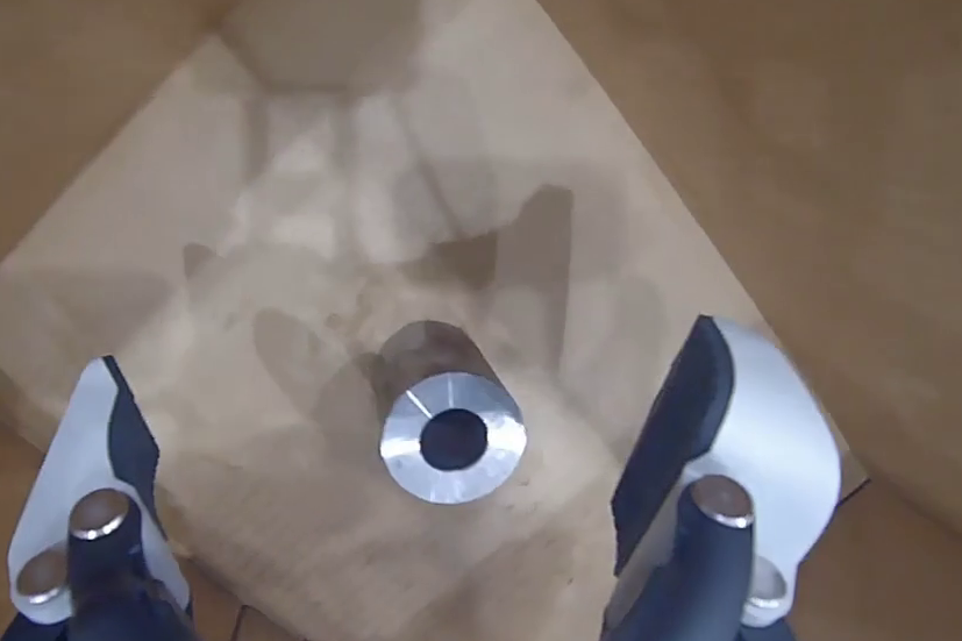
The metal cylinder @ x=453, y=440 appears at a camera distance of 0.16 metres.
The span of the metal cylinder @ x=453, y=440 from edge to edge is 0.04 metres.
